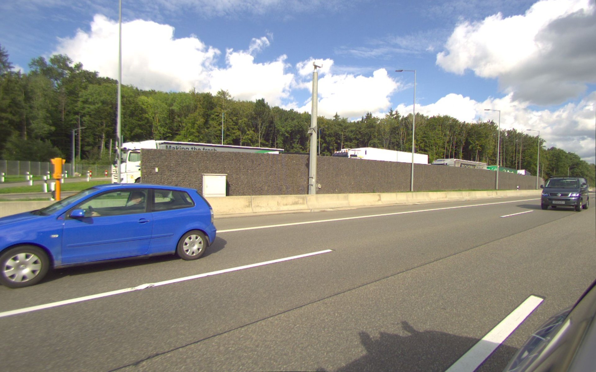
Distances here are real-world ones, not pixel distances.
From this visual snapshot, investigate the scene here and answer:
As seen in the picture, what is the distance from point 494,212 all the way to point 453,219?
4855 millimetres

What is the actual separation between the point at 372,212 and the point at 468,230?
241 inches

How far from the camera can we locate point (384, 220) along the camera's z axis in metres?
12.4

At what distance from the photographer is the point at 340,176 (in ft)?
79.3

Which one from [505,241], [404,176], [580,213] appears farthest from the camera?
[404,176]

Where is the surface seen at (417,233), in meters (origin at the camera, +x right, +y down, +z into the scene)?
(3.71, 1.47, 9.28)

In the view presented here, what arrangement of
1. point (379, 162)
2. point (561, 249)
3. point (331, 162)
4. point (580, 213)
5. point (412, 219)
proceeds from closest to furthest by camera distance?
point (561, 249) → point (412, 219) → point (580, 213) → point (331, 162) → point (379, 162)

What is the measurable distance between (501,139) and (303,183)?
4102cm

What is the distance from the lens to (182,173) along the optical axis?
1748cm

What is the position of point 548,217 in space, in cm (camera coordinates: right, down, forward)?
(1169, 154, 1418)

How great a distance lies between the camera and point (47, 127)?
70.8 m

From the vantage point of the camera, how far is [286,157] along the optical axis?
68.2ft

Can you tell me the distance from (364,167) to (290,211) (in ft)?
42.3

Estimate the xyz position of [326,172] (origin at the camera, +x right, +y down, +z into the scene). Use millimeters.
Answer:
(2462, -739, 23161)

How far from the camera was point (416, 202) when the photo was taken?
23.7m

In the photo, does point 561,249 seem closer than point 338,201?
Yes

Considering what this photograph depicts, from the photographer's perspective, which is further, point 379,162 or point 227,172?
point 379,162

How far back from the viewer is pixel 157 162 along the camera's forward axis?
16.9 metres

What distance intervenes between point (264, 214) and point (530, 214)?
1336 cm

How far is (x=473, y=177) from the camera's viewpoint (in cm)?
4155

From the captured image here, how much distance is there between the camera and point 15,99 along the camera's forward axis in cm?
7254

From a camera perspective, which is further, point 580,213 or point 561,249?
point 580,213

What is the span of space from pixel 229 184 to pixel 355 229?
35.4 feet
